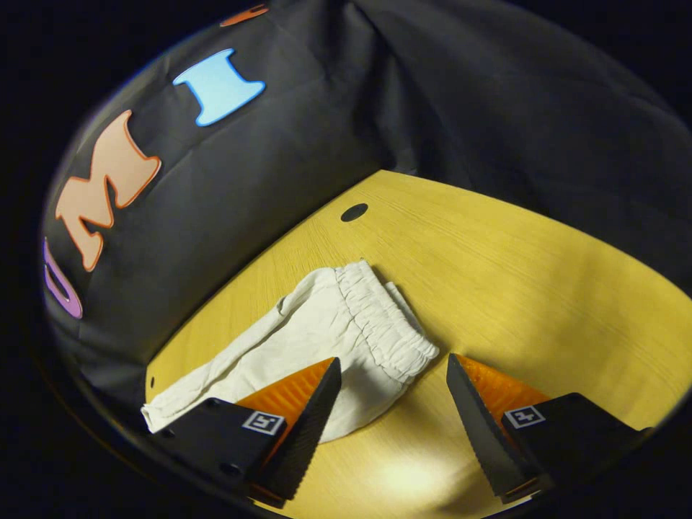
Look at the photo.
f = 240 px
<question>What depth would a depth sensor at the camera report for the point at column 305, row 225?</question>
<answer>about 55.0 centimetres</answer>
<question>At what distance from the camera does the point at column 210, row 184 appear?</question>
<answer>about 44.2 centimetres</answer>
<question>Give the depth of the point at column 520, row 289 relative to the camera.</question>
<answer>about 15.9 centimetres</answer>
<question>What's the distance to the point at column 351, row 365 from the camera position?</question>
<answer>about 17.1 centimetres</answer>
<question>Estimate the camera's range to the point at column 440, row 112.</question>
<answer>about 49.6 centimetres</answer>
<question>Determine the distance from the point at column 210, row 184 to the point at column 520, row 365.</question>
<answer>about 61.2 centimetres</answer>
